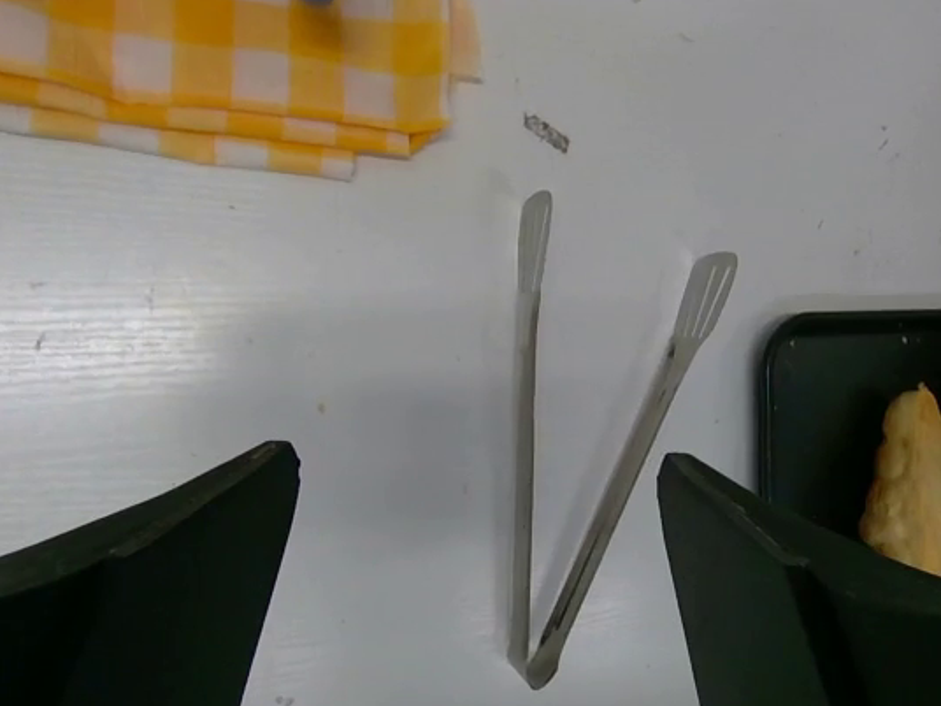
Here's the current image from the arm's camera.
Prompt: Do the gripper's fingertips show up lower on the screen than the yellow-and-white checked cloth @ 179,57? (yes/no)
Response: Yes.

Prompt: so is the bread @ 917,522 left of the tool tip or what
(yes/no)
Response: No.

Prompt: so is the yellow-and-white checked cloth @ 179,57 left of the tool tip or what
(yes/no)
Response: Yes.

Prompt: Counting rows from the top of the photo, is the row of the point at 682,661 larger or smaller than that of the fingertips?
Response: Larger.

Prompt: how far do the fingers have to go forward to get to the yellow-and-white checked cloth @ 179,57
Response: Roughly 228 millimeters.

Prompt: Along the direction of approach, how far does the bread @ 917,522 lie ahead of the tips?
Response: Roughly 131 millimeters.

